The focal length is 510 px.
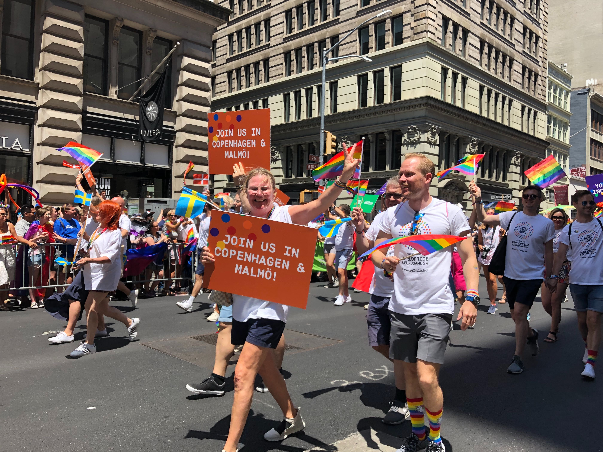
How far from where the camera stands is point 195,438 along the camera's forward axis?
12.8 ft

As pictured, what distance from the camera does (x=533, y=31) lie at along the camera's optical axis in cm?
4338

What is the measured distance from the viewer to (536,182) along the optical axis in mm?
8945

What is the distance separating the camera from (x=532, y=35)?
43594 mm

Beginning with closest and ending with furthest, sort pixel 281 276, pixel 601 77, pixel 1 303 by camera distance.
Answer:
pixel 281 276, pixel 1 303, pixel 601 77

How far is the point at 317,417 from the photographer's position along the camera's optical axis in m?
4.36

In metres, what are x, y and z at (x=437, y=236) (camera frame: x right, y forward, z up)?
(0.92, 3.46, -0.07)

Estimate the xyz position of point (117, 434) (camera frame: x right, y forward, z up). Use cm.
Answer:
(-142, 392, -160)

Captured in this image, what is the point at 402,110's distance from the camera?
1278 inches

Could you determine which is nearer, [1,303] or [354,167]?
[354,167]

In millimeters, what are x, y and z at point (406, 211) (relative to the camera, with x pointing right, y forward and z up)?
(791, 3854, 108)

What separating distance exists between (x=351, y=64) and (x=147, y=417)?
33720mm

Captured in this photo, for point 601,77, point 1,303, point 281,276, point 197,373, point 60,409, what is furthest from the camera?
point 601,77

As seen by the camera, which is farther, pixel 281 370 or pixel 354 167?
pixel 281 370

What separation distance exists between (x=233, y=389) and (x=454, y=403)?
215 centimetres

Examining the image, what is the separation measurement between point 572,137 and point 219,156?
60.2 m

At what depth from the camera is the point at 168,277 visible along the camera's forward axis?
11641mm

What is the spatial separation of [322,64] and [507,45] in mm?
15606

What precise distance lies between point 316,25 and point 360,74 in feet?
18.9

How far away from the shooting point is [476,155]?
8.09 m

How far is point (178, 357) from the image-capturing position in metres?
6.16

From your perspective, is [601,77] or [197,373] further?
[601,77]

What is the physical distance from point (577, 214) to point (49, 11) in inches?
620
